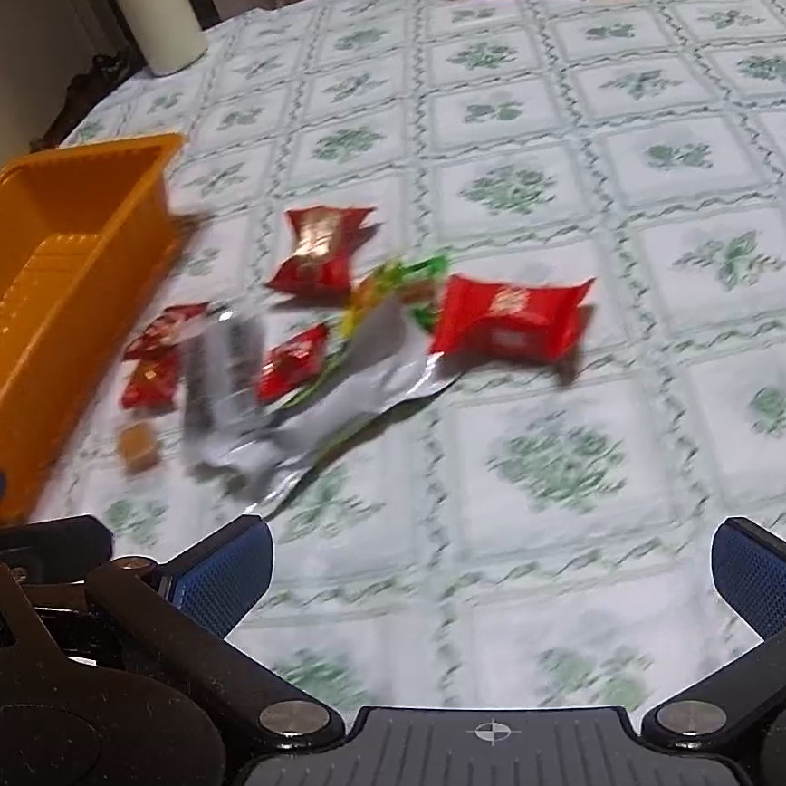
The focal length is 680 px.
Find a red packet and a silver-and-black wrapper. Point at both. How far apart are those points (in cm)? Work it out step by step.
Red packet: pixel (508, 319), depth ≈ 28.3 cm
Silver-and-black wrapper: pixel (232, 387), depth ≈ 29.5 cm
Difference in the image plane ≈ 12.9 cm
Depth difference = 29.5 - 28.3 = 1.2 cm
Total distance = √(difference in the image plane² + depth difference²) = √(12.9² + 1.2²) = 13.0 cm
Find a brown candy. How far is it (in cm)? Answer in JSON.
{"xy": [138, 445], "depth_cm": 30.2}
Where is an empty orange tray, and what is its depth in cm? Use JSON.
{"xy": [14, 314], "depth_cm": 40.8}
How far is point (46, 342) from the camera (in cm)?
29.6
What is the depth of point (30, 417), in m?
0.296
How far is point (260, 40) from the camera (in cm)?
59.6
